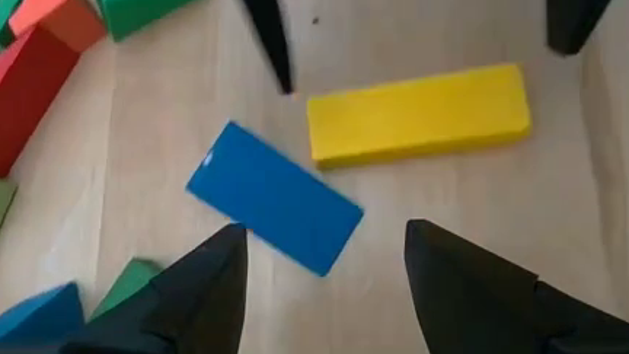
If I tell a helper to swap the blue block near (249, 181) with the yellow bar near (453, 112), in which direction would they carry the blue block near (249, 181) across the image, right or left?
right
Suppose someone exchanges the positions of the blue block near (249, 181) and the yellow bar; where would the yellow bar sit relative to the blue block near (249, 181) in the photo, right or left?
left
